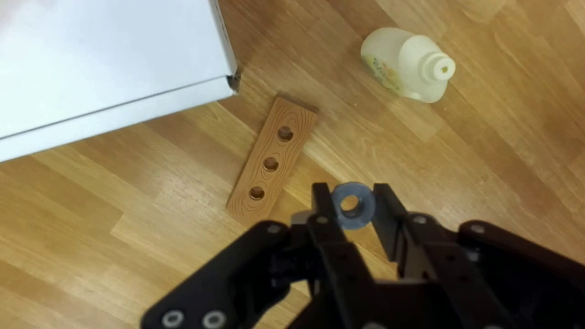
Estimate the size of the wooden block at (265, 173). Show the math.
Physical size: about 12.4 cm
Edge pixels: (242, 223), (298, 103)
Size in pixels = sqrt((298 - 242)^2 + (223 - 103)^2) = 132 px
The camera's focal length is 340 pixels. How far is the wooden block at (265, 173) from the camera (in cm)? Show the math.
Depth = focal length * physical size / size in pixels = 340 * 12.4 / 132 = 31.9 cm
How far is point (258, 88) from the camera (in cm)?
28.3
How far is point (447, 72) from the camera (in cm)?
20.0
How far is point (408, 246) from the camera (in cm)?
12.1
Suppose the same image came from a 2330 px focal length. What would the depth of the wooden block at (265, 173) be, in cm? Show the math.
Depth = focal length * physical size / size in pixels = 2330 * 12.4 / 132 = 218.9 cm
